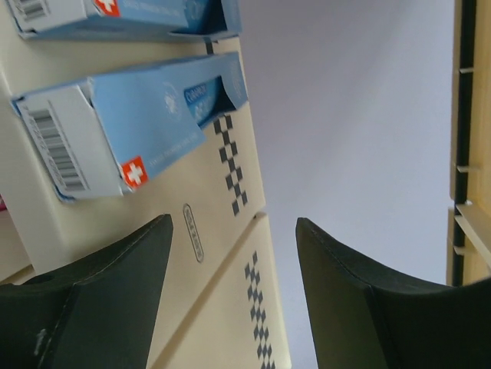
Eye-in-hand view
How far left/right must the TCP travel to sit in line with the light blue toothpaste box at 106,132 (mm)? Left: 37 millimeters.
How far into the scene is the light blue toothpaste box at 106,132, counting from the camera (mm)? 92 millimeters.
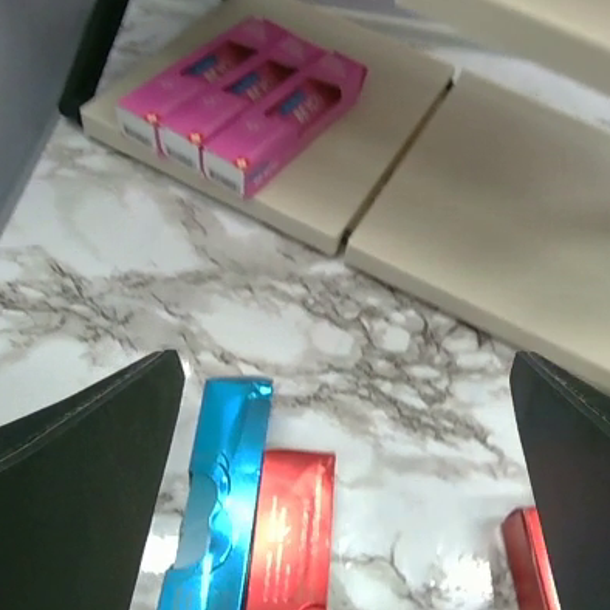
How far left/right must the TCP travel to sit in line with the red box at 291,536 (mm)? Left: 32 millimeters.
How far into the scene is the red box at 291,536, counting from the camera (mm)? 312 millimeters.
